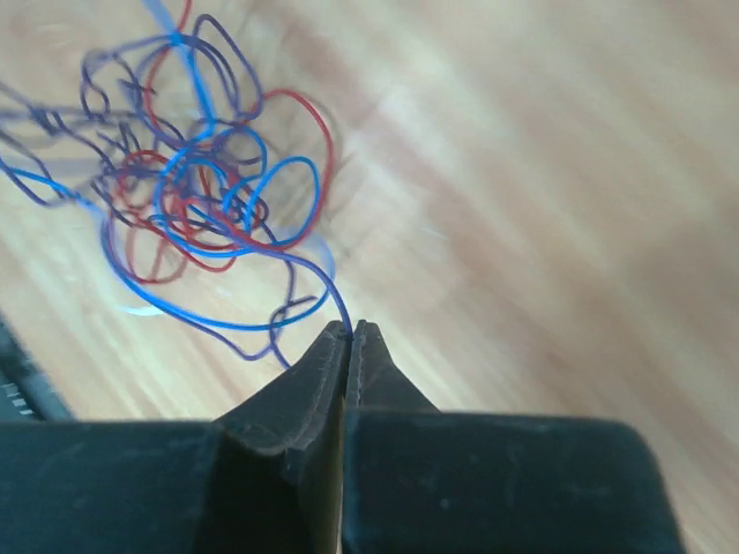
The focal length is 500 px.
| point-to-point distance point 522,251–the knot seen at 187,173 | 0.149 m |
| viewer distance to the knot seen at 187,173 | 0.223 m |
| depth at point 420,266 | 0.189 m |
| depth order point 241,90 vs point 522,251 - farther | point 241,90 |
